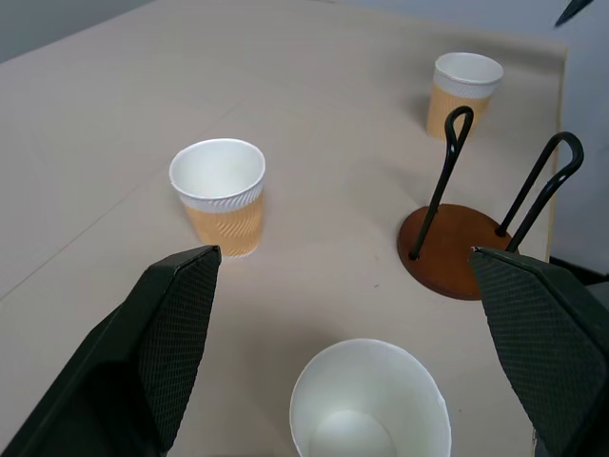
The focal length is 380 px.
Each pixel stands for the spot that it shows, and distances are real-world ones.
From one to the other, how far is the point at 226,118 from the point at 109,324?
1.502 ft

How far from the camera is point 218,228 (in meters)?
0.298

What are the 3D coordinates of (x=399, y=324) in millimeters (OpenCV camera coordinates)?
(74, 74, 294)

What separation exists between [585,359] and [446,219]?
30.7cm

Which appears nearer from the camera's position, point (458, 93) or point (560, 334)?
point (560, 334)

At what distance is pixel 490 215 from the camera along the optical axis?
1.206 feet

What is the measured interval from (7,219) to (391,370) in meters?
0.398

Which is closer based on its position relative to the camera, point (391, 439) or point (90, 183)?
point (391, 439)

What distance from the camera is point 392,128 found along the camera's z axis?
468 mm

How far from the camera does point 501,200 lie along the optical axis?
1.249 feet

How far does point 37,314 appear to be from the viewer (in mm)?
302

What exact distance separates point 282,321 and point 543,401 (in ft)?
0.778

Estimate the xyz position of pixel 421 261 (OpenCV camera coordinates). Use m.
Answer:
(0.100, 0.027, 0.323)

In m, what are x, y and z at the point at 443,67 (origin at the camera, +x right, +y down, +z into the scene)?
(0.157, -0.184, 0.419)

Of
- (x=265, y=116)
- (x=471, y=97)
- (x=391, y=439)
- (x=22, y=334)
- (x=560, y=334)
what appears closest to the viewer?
(x=560, y=334)

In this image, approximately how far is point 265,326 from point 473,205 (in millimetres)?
239

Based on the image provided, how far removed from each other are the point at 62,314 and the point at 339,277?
9.04 inches

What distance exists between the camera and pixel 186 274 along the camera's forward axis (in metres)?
0.080

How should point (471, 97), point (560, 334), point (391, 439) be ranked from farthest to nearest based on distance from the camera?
1. point (471, 97)
2. point (391, 439)
3. point (560, 334)

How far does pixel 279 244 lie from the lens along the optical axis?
0.349 meters

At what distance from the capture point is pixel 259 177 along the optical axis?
0.928 ft

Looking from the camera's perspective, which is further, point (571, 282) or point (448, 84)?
point (448, 84)

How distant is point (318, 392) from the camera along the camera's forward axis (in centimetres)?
20.8
